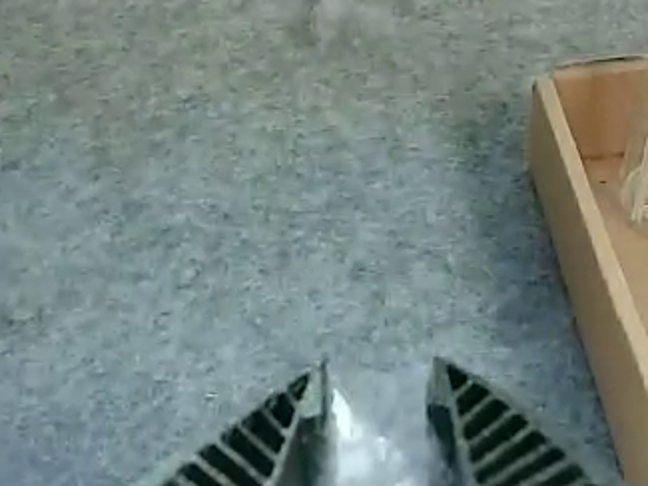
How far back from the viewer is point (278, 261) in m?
0.30

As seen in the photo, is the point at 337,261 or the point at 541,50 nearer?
the point at 337,261

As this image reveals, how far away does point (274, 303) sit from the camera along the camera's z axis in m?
0.29

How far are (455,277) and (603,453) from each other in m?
0.07

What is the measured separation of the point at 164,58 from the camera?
0.37 meters

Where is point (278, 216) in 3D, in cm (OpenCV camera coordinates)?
(-1.6, -0.9, 31.2)

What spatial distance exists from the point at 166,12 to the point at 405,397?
0.687ft

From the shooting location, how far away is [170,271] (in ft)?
0.98

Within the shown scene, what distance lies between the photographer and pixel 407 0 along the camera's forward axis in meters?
0.39

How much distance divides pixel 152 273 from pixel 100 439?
60 mm

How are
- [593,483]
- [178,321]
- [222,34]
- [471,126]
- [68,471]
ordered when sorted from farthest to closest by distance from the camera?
[222,34], [471,126], [178,321], [68,471], [593,483]

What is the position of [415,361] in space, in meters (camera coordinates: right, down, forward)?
(0.028, 0.036, 0.272)

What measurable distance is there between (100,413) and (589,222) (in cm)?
15.2

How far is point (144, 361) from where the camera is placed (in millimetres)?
278

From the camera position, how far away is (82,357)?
0.28 meters

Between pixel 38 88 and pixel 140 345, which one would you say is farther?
pixel 38 88

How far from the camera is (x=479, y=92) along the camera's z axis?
0.35 metres

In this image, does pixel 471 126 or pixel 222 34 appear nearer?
pixel 471 126

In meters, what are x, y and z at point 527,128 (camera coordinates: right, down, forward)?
(0.069, -0.039, 0.305)

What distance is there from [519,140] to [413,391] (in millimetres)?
113

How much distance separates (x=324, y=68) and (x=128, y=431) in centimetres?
16.7

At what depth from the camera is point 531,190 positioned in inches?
12.34

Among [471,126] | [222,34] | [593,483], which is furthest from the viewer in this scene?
[222,34]
